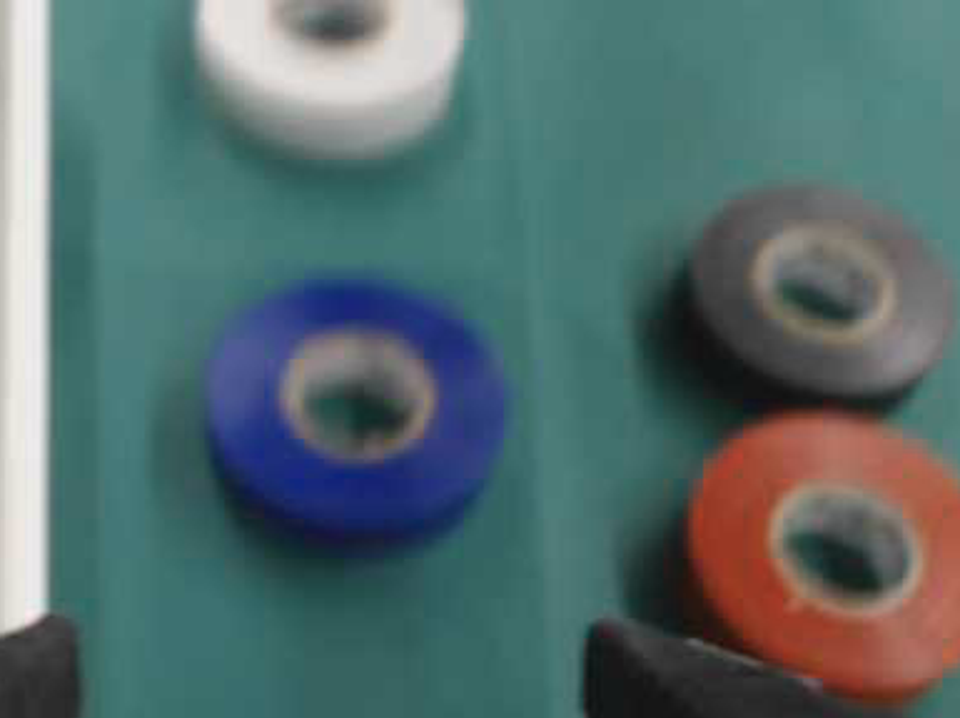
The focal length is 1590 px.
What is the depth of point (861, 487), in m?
0.386
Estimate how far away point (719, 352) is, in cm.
41.3
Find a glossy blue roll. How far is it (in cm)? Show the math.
Pixel: (407, 497)
Edges: (208, 412), (507, 412)
Apparent size = 507 - 208 = 299 px
Real size ≈ 7.3 cm
Distance = focal length · real size / apparent size = 1590 · 7.3 / 299 = 38.8 cm
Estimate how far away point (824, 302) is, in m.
0.431
